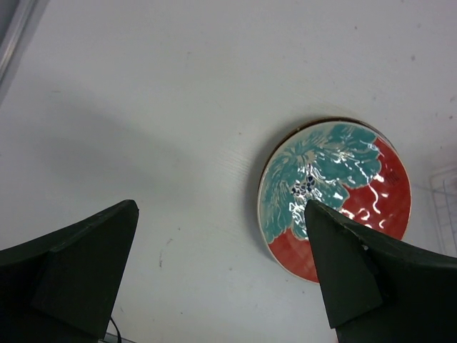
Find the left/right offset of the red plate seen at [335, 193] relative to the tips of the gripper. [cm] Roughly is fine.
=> right by 15
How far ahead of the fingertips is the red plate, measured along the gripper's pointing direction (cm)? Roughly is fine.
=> 14
